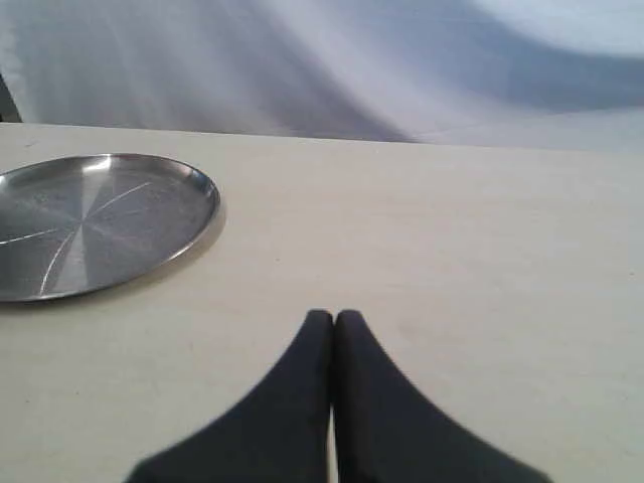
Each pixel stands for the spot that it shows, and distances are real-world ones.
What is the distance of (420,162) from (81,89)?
0.628m

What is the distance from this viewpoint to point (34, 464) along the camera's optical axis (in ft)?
0.919

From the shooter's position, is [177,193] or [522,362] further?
[177,193]

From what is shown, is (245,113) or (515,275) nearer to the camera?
(515,275)

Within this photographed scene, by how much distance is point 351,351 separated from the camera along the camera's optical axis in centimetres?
9.4

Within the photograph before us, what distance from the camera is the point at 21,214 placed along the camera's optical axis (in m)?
0.491

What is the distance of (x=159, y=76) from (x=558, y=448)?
2.490 feet

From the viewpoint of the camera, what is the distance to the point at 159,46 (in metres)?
0.793

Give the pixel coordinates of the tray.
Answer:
[90, 221]

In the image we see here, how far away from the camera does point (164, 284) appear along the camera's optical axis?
1.360 ft

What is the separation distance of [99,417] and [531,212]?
0.438m

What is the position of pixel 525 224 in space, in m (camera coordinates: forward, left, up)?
(0.503, -0.207, -0.003)

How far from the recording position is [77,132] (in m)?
0.680

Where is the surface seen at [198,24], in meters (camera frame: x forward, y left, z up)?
(0.760, 0.186, 0.299)

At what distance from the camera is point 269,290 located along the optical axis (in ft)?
1.345

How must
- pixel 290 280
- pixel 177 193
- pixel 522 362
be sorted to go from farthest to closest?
pixel 177 193, pixel 290 280, pixel 522 362

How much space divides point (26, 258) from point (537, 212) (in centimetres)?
49.3

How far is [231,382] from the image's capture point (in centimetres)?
33.0
